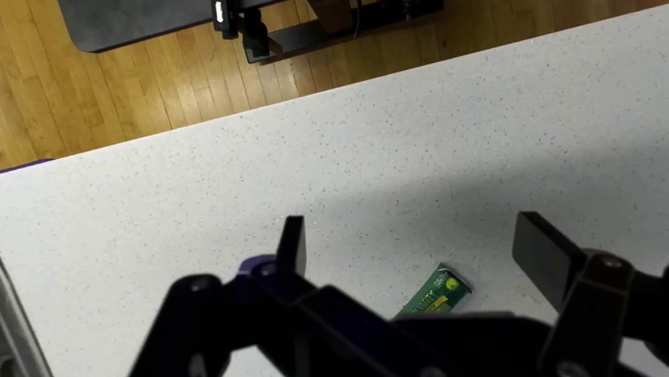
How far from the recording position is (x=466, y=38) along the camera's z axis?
1.21m

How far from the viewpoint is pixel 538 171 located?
440mm

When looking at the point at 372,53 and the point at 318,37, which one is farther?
the point at 372,53

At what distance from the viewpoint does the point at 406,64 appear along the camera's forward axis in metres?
1.25

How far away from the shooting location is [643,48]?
40.4 centimetres

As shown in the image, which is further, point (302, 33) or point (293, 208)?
point (302, 33)

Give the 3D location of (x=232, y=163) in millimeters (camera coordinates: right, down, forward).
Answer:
(-123, -31, 470)

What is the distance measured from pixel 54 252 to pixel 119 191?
13.3 centimetres

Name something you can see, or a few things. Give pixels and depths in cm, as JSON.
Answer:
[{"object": "green snack bar", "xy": [439, 292], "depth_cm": 45.6}]

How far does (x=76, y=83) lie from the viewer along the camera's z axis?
1.37 metres

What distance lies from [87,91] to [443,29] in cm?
123.0

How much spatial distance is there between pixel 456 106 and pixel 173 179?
0.35m

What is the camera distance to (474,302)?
0.48 m

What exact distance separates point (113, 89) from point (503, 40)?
1310mm

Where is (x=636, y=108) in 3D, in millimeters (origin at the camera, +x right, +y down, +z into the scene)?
(325, -87, 417)

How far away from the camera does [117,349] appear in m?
0.54

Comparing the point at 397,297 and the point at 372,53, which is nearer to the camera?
the point at 397,297

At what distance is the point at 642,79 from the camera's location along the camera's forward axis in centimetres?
41.0
